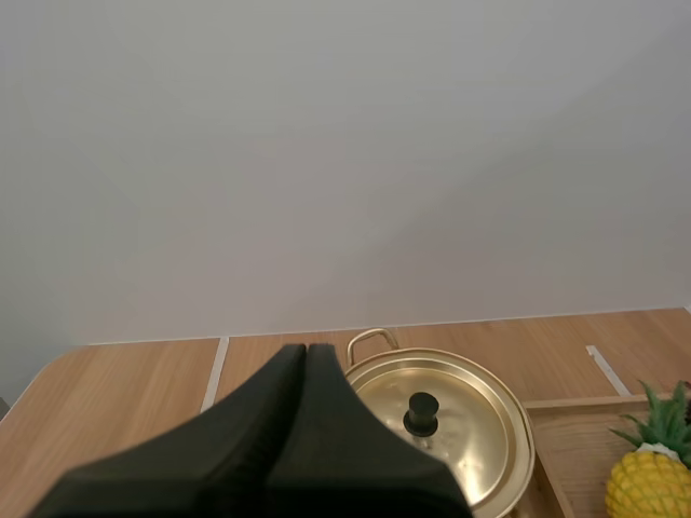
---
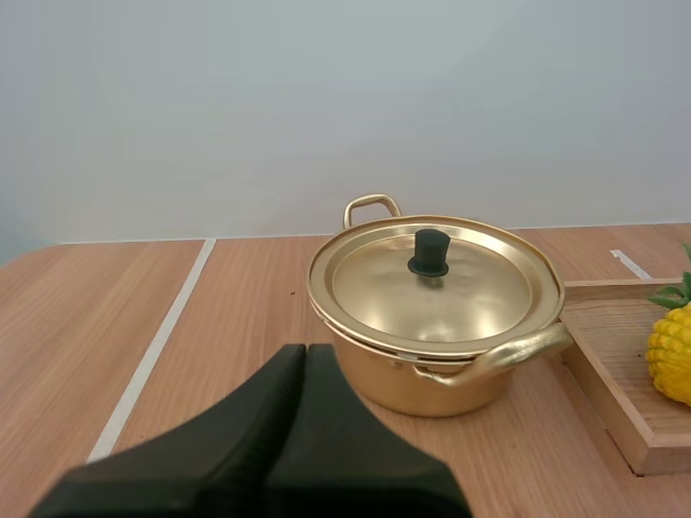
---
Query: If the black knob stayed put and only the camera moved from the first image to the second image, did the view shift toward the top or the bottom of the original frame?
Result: the bottom
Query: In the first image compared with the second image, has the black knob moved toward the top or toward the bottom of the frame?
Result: toward the bottom
